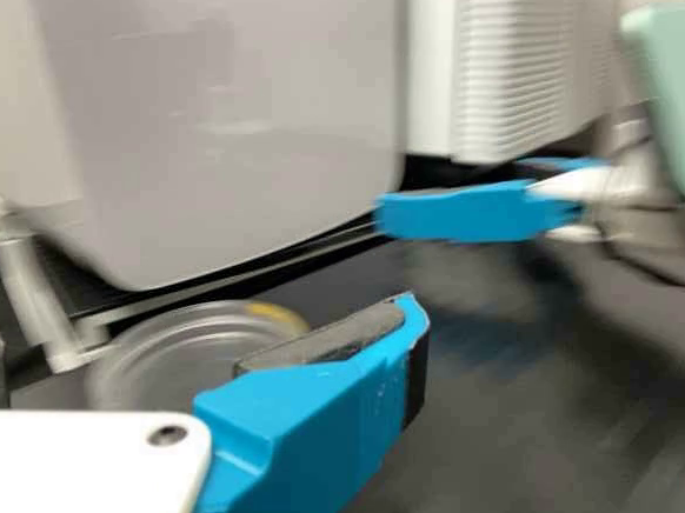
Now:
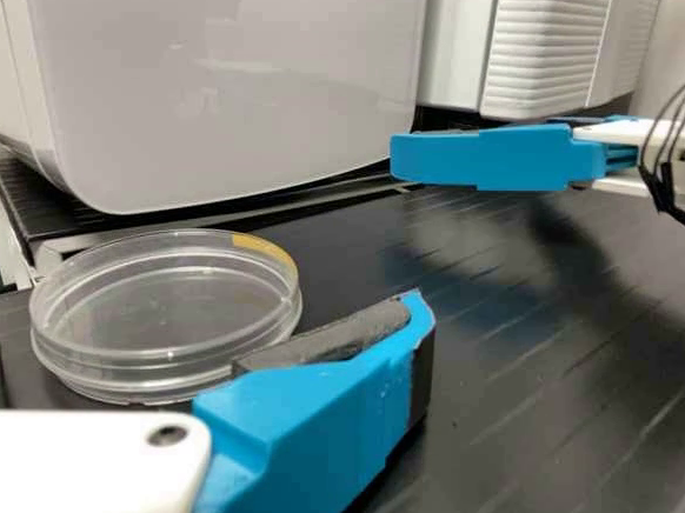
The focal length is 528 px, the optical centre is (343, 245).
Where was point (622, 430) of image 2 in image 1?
[597, 444]
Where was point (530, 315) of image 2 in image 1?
[517, 348]
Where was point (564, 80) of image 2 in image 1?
[533, 116]
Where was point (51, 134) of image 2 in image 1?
[88, 232]
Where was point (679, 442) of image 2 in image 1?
[646, 451]
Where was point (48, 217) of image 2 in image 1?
[86, 298]
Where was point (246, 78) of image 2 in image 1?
[248, 156]
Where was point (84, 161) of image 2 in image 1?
[117, 250]
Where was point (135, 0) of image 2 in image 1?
[150, 109]
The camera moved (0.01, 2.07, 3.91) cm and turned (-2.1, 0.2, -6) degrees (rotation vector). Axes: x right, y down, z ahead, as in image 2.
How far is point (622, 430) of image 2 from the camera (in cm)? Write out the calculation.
Match in image 1: (597, 444)
Lens distortion: small
With the camera's turn undone = (597, 444) rotated by (2.1, -0.2, 6) degrees = (570, 447)
Shift in x = 570 − 622 = -52 px
Pixels from centre = 570 − 343 = 227 px
Depth = (focal length × move right − pixels from centre × move ahead) / shift = (528 × 0.01 − 227 × 3.91) / (-52) = (5.28 − 887.57) / (-52) = -882.29 / (-52) = 17.0 cm
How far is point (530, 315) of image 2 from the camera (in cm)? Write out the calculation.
Match in image 1: (517, 348)
Lens distortion: small
With the camera's turn undone = (517, 348) rotated by (2.1, -0.2, 6) degrees = (503, 345)
Shift in y = 345 − 315 = 30 px
Pixels from centre = 345 − 245 = 100 px
Depth = (focal length × move down − pixels from centre × move ahead) / shift = (528 × 2.07 − 100 × 3.91) / 30 = (1092.96 − 391) / 30 = 701.96 / 30 = 23.4 cm
